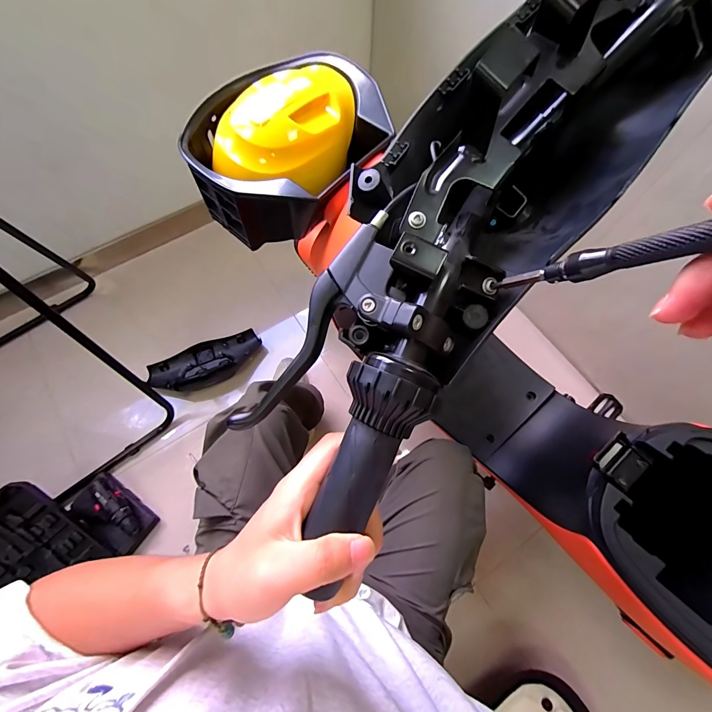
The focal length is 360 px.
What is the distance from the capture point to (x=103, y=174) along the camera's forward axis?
1.06m

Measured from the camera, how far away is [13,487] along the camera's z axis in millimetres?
853

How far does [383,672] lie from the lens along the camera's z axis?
0.32 meters

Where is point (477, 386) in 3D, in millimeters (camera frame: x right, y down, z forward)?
(297, 74, 877)

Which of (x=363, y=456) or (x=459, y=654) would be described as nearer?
(x=363, y=456)

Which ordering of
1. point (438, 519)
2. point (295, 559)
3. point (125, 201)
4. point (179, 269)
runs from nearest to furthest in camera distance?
point (295, 559) → point (438, 519) → point (125, 201) → point (179, 269)

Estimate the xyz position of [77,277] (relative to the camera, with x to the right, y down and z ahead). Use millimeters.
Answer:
(-957, -269, 1228)

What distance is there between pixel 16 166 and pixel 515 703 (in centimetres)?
166.5

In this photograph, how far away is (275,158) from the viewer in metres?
0.55

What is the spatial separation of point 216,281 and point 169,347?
0.35 meters

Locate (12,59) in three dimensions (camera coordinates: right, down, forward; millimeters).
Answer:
(-707, -611, 736)

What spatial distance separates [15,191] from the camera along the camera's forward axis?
34.24 inches

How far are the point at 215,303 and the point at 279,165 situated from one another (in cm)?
111.4

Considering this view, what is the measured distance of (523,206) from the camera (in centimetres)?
31.9

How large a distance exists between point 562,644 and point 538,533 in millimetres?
233

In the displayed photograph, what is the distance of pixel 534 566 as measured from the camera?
0.92 meters

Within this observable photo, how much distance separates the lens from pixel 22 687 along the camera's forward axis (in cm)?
22.9

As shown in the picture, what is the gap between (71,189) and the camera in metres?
1.00

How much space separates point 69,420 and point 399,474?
58.31 inches

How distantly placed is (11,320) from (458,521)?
1.64 m

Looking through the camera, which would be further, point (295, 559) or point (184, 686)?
point (184, 686)

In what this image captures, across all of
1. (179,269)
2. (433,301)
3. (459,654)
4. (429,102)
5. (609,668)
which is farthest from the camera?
(179,269)
